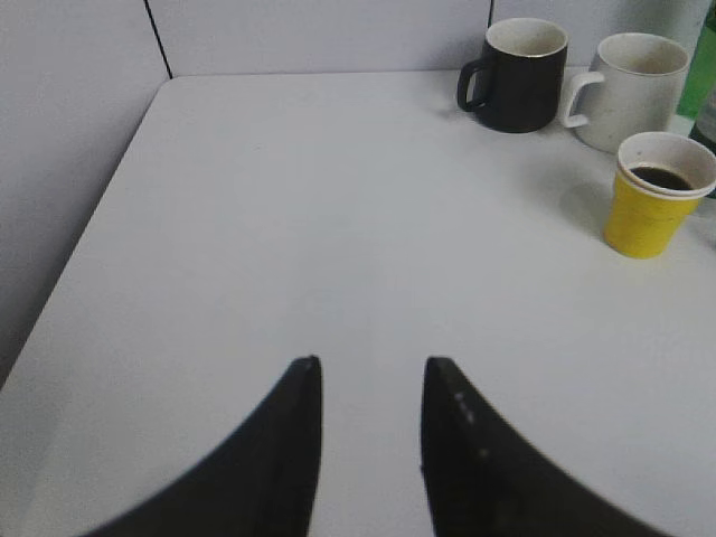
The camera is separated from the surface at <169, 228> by 49.7 cm.
